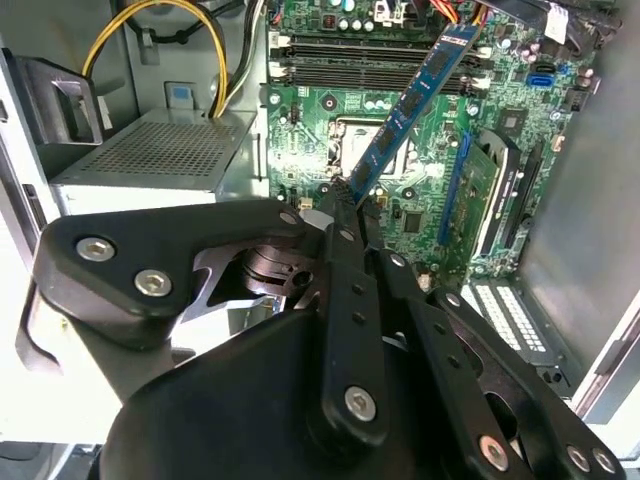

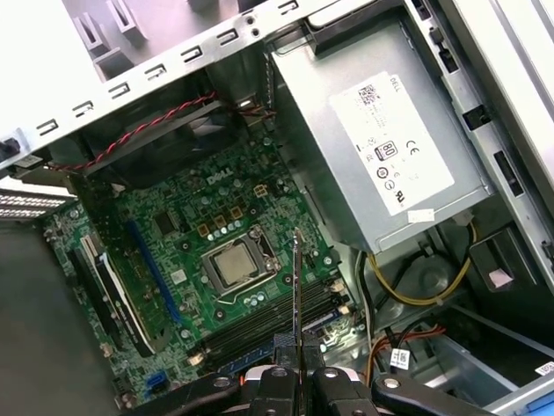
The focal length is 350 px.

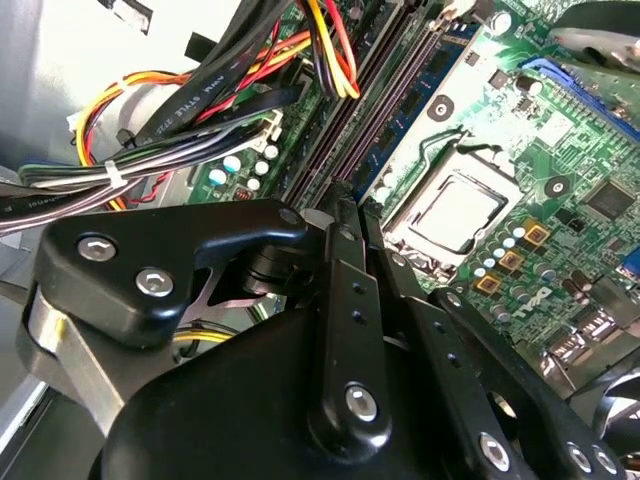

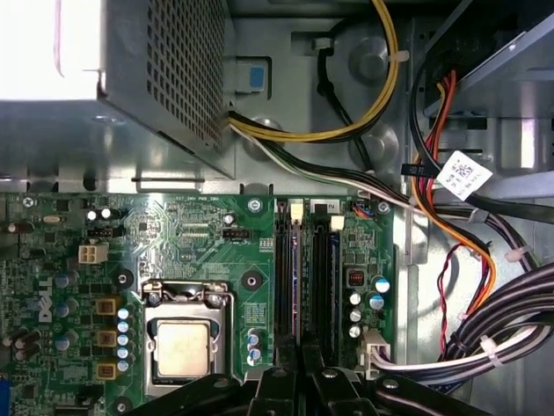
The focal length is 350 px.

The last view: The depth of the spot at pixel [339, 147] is 20.5 cm.
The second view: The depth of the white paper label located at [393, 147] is 20.4 cm.
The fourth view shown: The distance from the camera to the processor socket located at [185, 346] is 19.3 cm.
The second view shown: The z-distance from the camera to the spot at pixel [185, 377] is 33.6 cm.
